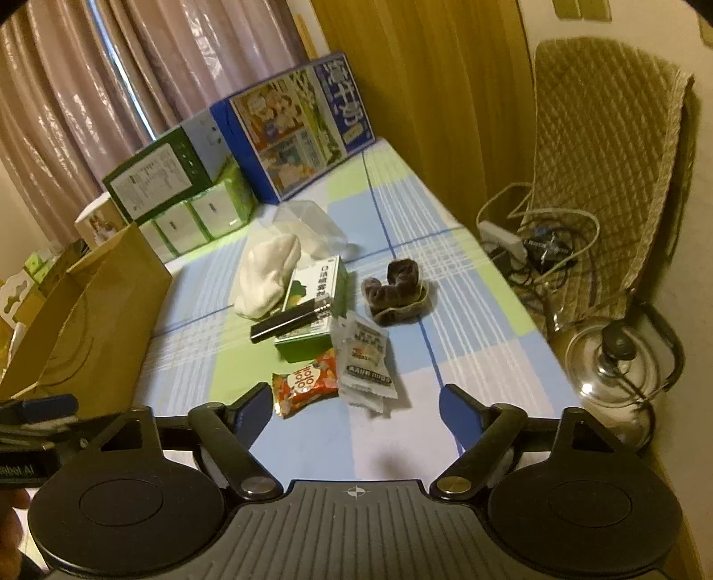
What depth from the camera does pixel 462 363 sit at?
0.255m

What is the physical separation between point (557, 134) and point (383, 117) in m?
0.414

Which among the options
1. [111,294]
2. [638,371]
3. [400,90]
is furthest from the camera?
[400,90]

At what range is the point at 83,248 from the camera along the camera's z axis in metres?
1.268

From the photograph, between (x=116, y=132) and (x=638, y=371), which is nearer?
(x=638, y=371)

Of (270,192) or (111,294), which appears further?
(270,192)

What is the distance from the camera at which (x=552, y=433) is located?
0.075 m

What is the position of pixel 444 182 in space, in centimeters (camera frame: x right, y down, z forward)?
(23.8, -33.7, 82.3)

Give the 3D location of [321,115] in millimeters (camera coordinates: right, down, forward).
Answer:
(-64, -374, 569)

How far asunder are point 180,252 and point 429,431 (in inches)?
22.91

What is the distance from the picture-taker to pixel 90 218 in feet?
1.744

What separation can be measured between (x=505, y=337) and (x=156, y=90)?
1.683 m

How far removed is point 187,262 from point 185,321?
18.6 cm

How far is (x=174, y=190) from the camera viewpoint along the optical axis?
0.512m

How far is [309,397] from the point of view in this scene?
0.889 feet

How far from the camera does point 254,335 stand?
30.1 cm

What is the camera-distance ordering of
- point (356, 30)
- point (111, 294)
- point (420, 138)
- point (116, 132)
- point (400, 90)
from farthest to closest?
point (116, 132) > point (420, 138) > point (400, 90) > point (356, 30) > point (111, 294)

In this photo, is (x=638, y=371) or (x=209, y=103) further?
(x=209, y=103)

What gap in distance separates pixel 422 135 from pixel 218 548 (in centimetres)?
85.6

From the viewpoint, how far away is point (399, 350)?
287 mm

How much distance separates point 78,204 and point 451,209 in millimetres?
1934

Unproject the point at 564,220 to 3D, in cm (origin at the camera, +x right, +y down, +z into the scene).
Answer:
(52.4, -22.0, 69.3)

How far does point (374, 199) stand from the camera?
0.495 metres
